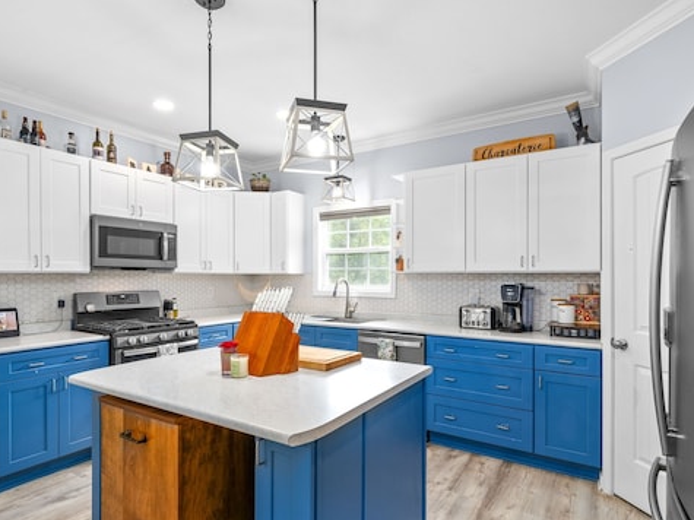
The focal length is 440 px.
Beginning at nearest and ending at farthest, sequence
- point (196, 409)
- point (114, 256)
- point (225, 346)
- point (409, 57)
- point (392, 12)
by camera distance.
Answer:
point (196, 409)
point (225, 346)
point (392, 12)
point (409, 57)
point (114, 256)

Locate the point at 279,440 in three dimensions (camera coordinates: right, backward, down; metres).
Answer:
(-0.20, -1.23, 0.52)

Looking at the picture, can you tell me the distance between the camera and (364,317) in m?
4.71

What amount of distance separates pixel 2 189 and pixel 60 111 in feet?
3.02

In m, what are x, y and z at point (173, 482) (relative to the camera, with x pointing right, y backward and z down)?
(-0.61, -1.47, 0.78)

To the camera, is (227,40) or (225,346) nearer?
(225,346)

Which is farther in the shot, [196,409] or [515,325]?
[515,325]

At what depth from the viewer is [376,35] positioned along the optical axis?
265cm

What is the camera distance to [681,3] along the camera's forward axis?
2403 mm

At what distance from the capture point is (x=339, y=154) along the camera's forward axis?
1.91m

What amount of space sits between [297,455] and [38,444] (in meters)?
2.50

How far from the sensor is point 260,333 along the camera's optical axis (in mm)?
1976

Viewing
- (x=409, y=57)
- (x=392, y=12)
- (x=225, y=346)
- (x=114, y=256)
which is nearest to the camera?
(x=225, y=346)

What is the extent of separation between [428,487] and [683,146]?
2.51 metres

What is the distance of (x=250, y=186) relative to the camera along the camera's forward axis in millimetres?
5276

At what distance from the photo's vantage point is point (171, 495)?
58.0 inches

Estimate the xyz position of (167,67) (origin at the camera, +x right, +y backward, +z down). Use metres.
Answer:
(-1.23, -2.96, -1.30)

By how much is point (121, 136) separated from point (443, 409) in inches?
149

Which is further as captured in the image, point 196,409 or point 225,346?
point 225,346

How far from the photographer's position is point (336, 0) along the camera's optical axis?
231cm

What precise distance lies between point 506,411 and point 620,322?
1.04 metres

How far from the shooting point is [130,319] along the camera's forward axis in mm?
3933

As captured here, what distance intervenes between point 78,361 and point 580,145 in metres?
3.99
